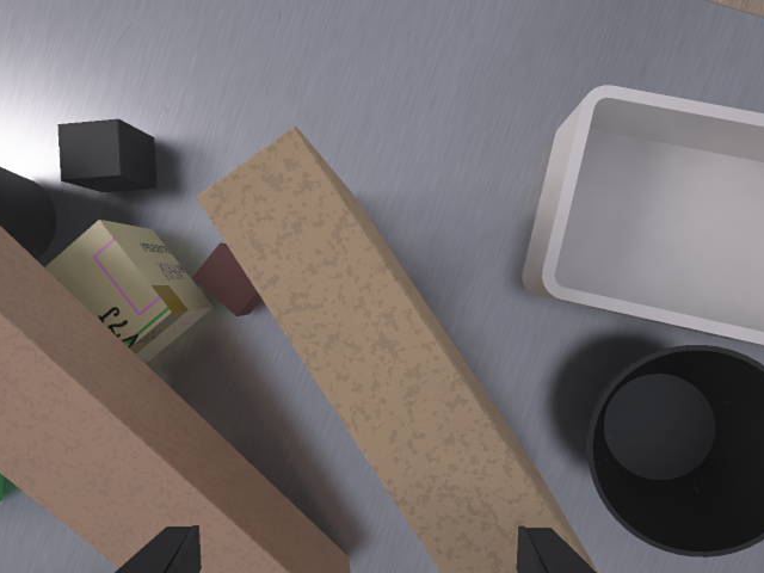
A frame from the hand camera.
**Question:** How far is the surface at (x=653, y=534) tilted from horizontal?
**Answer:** 75 degrees.

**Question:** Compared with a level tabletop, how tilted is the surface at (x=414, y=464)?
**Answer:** 0 degrees.

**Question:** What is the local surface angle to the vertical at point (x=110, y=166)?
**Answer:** 90 degrees.

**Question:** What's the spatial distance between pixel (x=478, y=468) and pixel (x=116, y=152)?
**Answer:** 8.9 inches.

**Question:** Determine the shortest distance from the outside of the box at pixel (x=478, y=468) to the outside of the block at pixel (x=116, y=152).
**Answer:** 3.2 inches.

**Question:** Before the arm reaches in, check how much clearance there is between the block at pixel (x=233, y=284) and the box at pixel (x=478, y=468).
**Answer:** 0.9 inches.

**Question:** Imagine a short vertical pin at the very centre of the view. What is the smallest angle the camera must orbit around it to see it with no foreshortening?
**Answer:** 85 degrees.

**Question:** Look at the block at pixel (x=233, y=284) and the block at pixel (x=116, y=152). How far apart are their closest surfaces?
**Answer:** 2.1 inches.

